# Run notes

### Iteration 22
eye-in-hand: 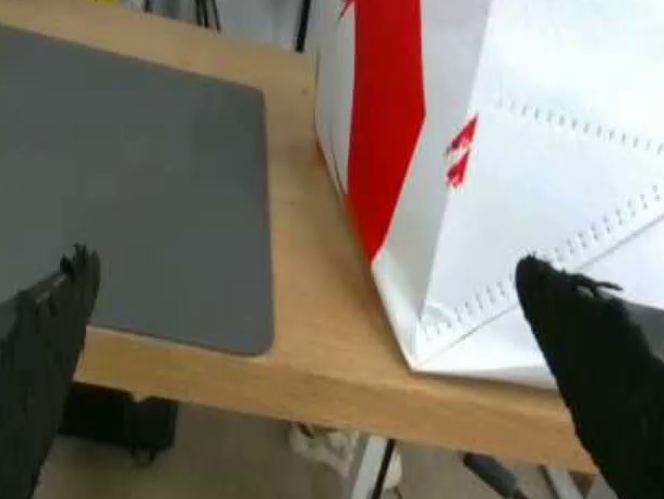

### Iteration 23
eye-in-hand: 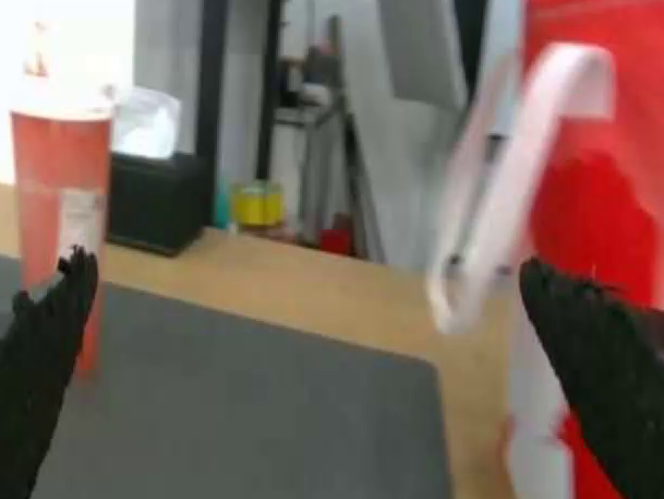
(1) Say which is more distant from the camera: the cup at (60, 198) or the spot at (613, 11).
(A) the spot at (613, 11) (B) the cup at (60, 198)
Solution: (B) the cup at (60, 198)
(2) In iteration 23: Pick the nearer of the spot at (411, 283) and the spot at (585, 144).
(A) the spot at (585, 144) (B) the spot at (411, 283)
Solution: (A) the spot at (585, 144)
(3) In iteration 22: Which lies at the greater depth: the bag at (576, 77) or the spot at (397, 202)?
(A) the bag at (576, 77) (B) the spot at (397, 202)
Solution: (B) the spot at (397, 202)
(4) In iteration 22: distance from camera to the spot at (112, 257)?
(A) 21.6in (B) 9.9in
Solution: (B) 9.9in
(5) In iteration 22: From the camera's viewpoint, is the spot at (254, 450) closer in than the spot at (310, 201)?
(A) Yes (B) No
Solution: (B) No
